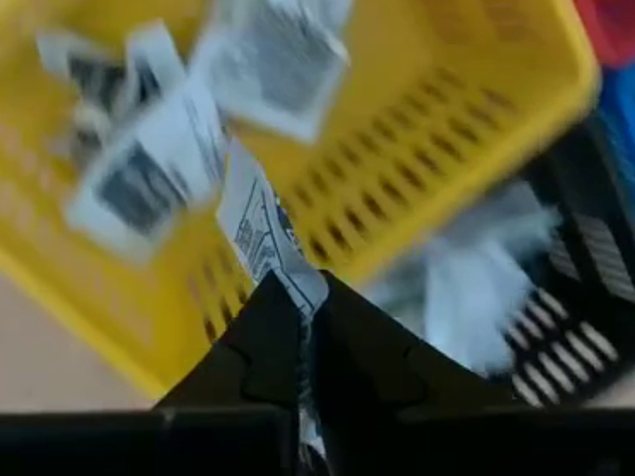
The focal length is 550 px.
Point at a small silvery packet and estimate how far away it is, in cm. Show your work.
Position in the image: (270, 53)
Opposite edges: (209, 18), (347, 61)
Size in the image = √((347 − 209)² + (61 − 18)²) = 145 px
Real size ≈ 4.4 cm
Distance from the camera = focal length × real size ÷ size in the image = 550 × 4.4 ÷ 145 = 16.7 cm
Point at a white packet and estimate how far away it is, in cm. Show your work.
Position in the image: (154, 176)
Opposite edges: (92, 237), (217, 112)
Size in the image = √((217 − 92)² + (237 − 112)²) = 177 px
Real size ≈ 5.3 cm
Distance from the camera = focal length × real size ÷ size in the image = 550 × 5.3 ÷ 177 = 16.5 cm
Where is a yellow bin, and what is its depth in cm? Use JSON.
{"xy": [471, 74], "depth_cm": 17.6}
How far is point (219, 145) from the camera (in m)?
0.168
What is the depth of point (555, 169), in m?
0.185
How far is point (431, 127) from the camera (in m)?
0.173
